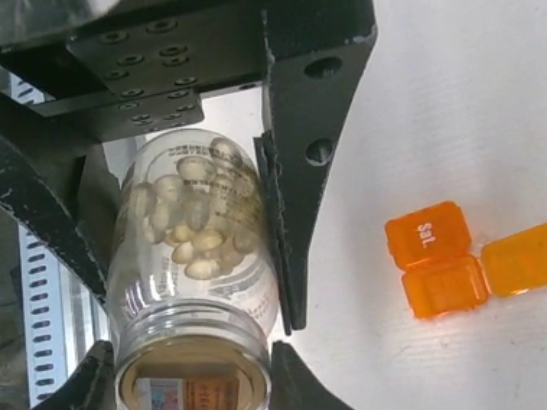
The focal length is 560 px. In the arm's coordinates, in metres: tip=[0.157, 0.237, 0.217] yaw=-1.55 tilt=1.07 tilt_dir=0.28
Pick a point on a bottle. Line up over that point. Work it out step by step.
Bottle: at (194, 293)
Going straight down, the gripper lands at: (198, 353)
Error right in the picture ≈ 0.002 m
Error up in the picture ≈ 0.015 m
Picture right, in the arm's axes = (cos(yaw), sin(yaw)) = (cos(-1.55), sin(-1.55)) = (0.021, -1.000)
Picture up, in the arm's axes = (-sin(yaw), cos(yaw)) = (1.000, 0.021)
Move = error right × picture right + error up × picture up = 0.002 × (0.021, -1.000) + 0.015 × (1.000, 0.021) = (0.015, -0.002) m
Goal = tip + move = (0.157, 0.237) + (0.015, -0.002) = (0.172, 0.235) m
Distance to move = √(0.015² + (-0.002)²) = 0.015 m
Lined up already (within 0.02 m)? 0.015 < 0.02, so yes
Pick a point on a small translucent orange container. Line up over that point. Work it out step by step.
Small translucent orange container: at (534, 257)
Going straight down, the gripper lands at: (198, 353)
Error right in the picture ≈ 0.096 m
Error up in the picture ≈ 0.047 m
Picture right, in the arm's axes = (cos(yaw), sin(yaw)) = (cos(-1.55), sin(-1.55)) = (0.021, -1.000)
Picture up, in the arm's axes = (-sin(yaw), cos(yaw)) = (1.000, 0.021)
Move = error right × picture right + error up × picture up = 0.096 × (0.021, -1.000) + 0.047 × (1.000, 0.021) = (0.049, -0.095) m
Goal = tip + move = (0.157, 0.237) + (0.049, -0.095) = (0.206, 0.142) m
Distance to move = √(0.049² + (-0.095)²) = 0.107 m
Lined up already (within 0.02 m)? 0.107 ≥ 0.02, so no
